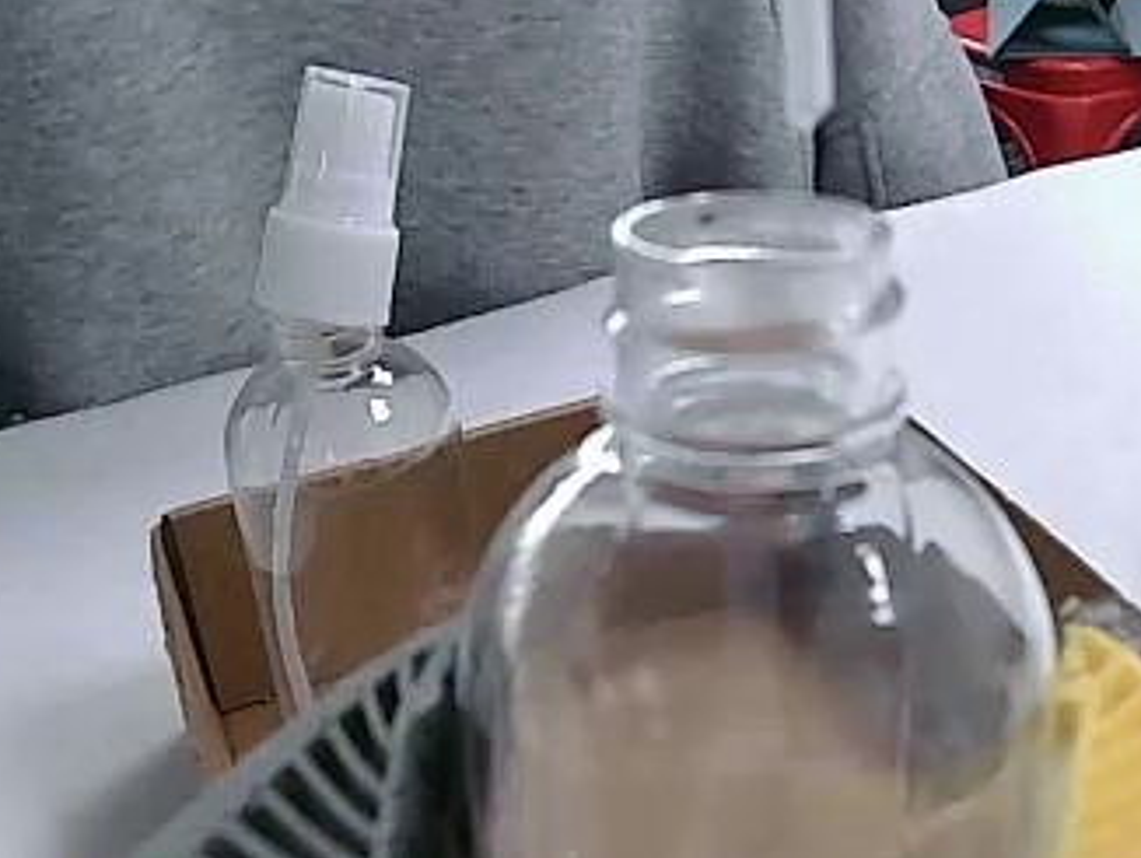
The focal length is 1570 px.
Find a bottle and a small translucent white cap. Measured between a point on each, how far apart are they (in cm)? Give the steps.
Bottle: pixel (341, 425), depth ≈ 28.8 cm
Small translucent white cap: pixel (334, 243), depth ≈ 27.7 cm
Gap across the image ≈ 3.2 cm
Depth gap = 28.8 - 27.7 = 1.1 cm
Straight-line distance = √(gap across the image² + depth gap²) = √(3.2² + 1.1²) = 3.4 cm
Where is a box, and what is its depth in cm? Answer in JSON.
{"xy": [208, 611], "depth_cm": 35.3}
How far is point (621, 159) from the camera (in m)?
0.574
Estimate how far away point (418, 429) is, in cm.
29.7
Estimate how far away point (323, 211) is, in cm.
27.7
